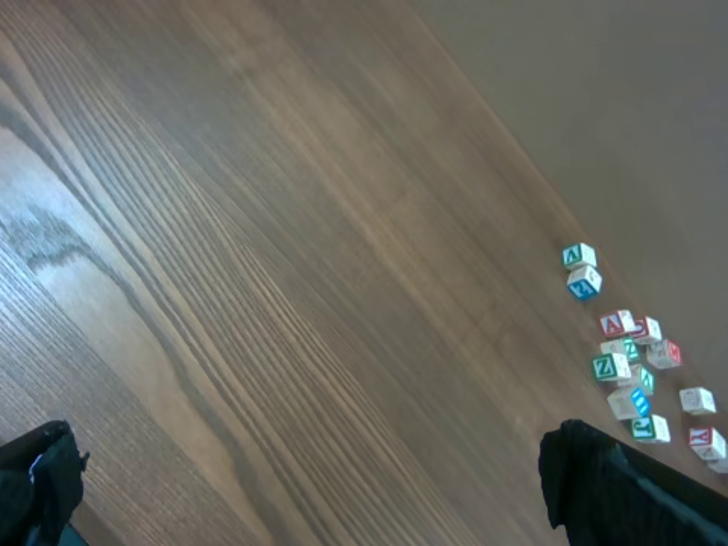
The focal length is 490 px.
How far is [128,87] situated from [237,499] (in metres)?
0.356

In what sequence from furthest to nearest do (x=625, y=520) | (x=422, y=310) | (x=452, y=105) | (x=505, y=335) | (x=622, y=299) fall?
(x=622, y=299) > (x=452, y=105) > (x=505, y=335) > (x=422, y=310) > (x=625, y=520)

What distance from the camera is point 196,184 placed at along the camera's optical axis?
0.422 meters

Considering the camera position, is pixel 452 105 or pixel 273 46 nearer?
pixel 273 46

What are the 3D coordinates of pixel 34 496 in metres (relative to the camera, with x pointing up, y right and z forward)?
(-0.037, -0.055, 0.077)

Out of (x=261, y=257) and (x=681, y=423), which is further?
(x=681, y=423)

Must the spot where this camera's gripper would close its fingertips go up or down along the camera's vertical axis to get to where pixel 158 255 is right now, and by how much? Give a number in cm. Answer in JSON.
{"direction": "up", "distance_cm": 4.8}

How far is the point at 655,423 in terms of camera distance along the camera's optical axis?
64.3cm

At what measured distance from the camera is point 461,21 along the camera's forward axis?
719mm

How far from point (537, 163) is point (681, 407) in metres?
0.414

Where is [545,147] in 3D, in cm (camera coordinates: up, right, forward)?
(18.6, 26.7, 75.6)

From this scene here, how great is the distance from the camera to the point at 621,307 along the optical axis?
76.3 cm

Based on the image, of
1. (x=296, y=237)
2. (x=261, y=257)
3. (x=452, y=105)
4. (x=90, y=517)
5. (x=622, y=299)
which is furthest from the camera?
(x=622, y=299)

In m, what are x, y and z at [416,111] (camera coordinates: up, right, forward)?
(0.210, 0.067, 0.649)

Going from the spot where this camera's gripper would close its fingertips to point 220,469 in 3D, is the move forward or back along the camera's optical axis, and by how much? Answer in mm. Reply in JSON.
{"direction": "forward", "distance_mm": 254}

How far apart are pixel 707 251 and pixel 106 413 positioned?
2.518ft

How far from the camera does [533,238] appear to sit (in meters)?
0.696

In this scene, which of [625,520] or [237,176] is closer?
[625,520]

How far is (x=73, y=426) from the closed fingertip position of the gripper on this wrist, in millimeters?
284

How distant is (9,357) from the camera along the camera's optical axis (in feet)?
0.972

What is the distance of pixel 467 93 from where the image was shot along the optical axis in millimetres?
742

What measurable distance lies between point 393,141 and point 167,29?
10.88 inches

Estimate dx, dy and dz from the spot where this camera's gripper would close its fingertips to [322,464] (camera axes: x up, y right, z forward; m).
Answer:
(-0.122, -0.024, 0.302)

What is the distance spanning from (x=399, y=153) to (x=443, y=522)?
1.305 feet

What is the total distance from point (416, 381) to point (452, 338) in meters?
0.076

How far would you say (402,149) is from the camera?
0.605m

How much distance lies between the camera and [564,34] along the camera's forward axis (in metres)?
0.663
